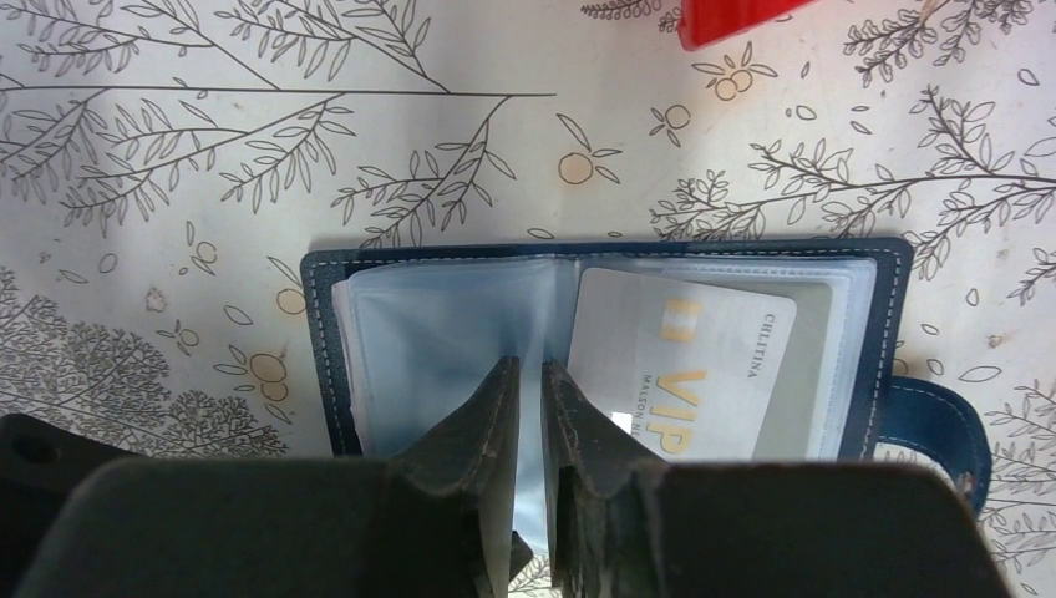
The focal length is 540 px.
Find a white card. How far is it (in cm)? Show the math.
Position in the image: (680, 341)
Endpoints: (570, 353), (773, 386)
Span in the image = √((773 − 570)² + (386 − 353)²) = 206 px
Real span ≈ 5.7 cm
Distance = focal length × real span ÷ span in the image = 540 × 5.7 ÷ 206 = 14.9 cm
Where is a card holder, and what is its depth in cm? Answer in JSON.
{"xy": [903, 411], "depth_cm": 15.2}
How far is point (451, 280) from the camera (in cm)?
14.3
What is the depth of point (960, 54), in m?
0.124
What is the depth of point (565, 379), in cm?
12.7
